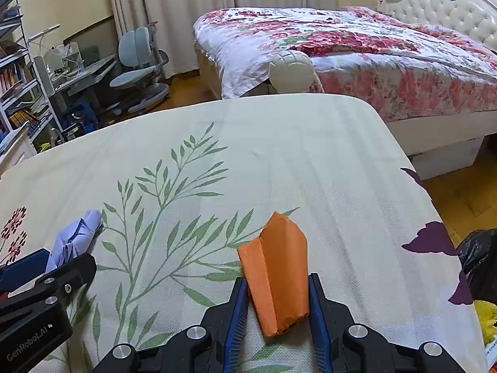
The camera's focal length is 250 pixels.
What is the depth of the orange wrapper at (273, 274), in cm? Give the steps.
Real size ≈ 2.8 cm
Edges: (247, 282), (307, 264)
Apparent size = sqrt((307 - 247)^2 + (282 - 264)^2) = 63 px
Distance from the camera = focal length * real size / apparent size = 250 * 2.8 / 63 = 11.1 cm
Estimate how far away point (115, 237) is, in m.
0.154
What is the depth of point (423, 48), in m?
0.594
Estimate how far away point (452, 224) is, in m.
0.906
